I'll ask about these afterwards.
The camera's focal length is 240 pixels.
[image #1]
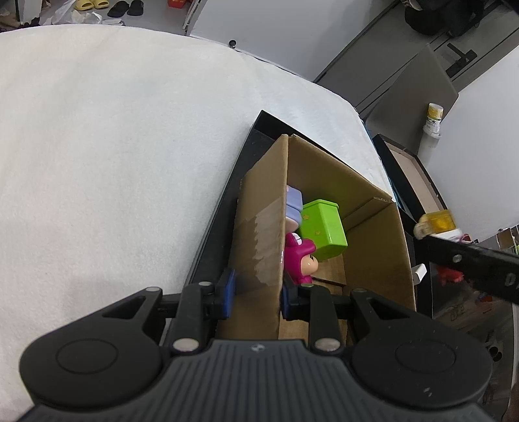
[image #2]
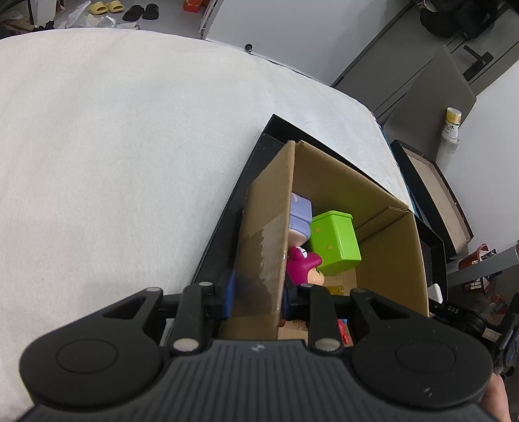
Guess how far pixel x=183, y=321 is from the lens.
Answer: 0.072m
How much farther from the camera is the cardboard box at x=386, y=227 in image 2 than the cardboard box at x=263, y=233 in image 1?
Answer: 0.090m
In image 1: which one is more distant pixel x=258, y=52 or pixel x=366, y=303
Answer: Pixel x=258, y=52
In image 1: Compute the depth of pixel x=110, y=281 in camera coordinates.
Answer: 0.161m
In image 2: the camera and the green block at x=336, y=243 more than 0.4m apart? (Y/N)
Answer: N
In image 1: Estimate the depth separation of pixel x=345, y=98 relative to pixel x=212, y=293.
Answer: 1.139m
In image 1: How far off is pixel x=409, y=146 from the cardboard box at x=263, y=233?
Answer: 0.935m
